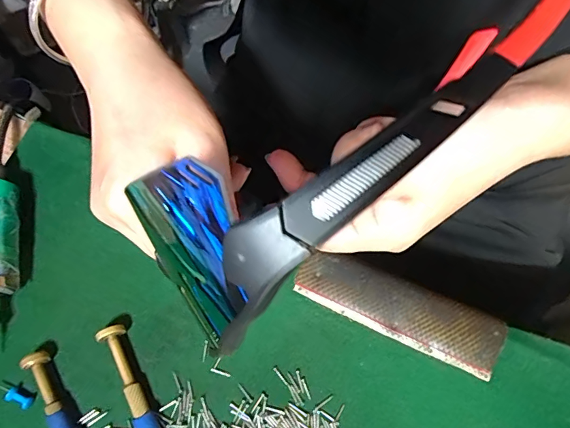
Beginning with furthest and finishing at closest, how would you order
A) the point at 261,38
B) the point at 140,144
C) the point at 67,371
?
the point at 261,38 > the point at 67,371 > the point at 140,144

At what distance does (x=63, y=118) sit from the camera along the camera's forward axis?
45.02 inches

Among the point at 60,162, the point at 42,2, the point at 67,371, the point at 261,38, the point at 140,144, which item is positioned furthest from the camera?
the point at 261,38

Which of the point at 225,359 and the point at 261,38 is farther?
the point at 261,38

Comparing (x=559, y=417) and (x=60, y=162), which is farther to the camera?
(x=60, y=162)

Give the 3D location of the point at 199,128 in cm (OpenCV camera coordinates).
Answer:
(-3.6, -3.5, 19.2)

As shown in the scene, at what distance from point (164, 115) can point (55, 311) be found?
14.5 cm

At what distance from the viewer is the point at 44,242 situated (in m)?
0.267

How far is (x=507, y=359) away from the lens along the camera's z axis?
0.238m

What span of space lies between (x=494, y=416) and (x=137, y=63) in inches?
9.82

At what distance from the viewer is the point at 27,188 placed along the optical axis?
27.5 centimetres

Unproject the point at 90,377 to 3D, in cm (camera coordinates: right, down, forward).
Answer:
(-11.1, 9.3, 23.6)

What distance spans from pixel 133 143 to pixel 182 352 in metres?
0.122

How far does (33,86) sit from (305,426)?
1.189m

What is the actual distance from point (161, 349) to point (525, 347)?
206 millimetres

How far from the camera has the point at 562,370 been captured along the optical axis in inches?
9.18

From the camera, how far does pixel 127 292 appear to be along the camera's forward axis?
25.5 centimetres

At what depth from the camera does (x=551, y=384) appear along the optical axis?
0.232m

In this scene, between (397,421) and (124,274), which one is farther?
(124,274)

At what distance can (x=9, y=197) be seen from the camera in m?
0.256

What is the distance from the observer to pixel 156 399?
0.756 ft

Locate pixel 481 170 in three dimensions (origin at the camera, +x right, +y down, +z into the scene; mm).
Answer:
(90, -19, 206)

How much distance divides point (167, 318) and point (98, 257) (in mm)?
58
